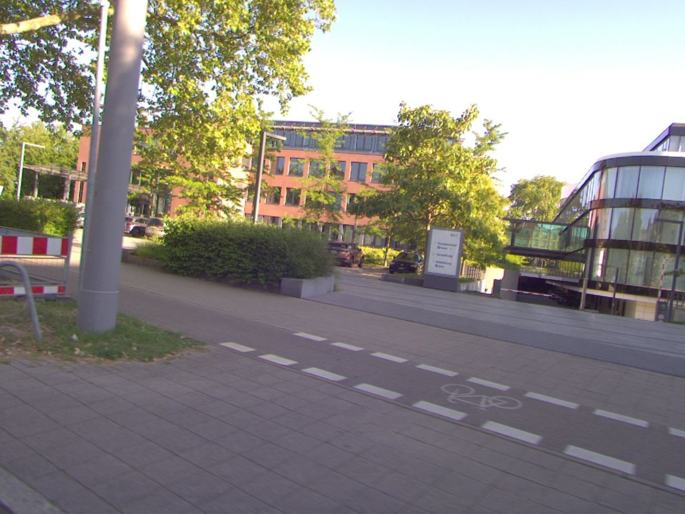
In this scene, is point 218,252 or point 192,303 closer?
point 192,303

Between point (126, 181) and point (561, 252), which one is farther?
point (561, 252)

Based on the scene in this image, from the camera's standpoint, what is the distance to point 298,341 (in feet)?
23.7

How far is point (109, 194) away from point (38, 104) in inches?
548

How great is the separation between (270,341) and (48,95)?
14561 mm

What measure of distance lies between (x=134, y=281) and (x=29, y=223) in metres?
11.1

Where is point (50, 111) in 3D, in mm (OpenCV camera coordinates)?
(-9618, -4610, 16687)

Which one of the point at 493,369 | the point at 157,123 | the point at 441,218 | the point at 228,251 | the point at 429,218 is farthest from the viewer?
the point at 441,218

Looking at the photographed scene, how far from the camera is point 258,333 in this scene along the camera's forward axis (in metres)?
7.59

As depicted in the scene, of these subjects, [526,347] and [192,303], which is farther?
[192,303]

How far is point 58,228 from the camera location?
2152 centimetres

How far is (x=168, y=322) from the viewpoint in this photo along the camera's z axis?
7.60 m

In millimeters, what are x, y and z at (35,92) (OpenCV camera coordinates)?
(-10796, -5545, 17829)

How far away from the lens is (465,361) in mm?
7146

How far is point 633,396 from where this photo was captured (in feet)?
19.9

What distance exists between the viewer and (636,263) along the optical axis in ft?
148

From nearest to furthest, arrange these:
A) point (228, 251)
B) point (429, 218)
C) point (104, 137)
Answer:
point (104, 137) → point (228, 251) → point (429, 218)

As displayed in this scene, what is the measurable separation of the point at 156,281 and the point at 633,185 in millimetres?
46641

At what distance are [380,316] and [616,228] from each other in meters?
44.1

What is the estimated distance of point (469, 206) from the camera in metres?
20.2

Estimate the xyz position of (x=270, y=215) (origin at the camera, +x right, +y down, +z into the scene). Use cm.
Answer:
(-933, -515, 6522)

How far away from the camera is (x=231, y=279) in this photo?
43.8 ft

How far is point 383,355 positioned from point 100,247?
389 cm
